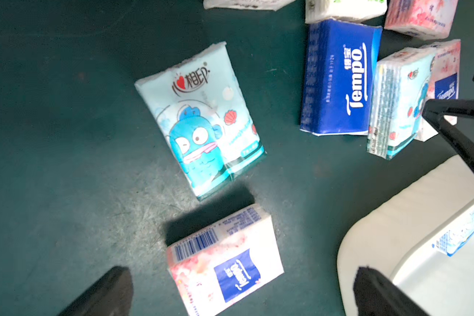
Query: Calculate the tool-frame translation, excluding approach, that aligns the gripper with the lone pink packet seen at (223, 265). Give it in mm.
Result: The gripper should go 14mm to the left and 50mm down.
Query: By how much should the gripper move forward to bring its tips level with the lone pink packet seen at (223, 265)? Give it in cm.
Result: Around 4.8cm to go.
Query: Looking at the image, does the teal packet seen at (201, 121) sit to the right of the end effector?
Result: No
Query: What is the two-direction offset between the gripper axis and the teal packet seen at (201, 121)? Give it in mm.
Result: To line the gripper up with the teal packet seen at (201, 121) in its own frame, it should move 24mm to the left and 38mm up.
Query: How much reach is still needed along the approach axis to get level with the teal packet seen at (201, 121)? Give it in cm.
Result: 6.3cm forward.
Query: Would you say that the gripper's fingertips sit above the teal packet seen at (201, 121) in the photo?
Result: No.
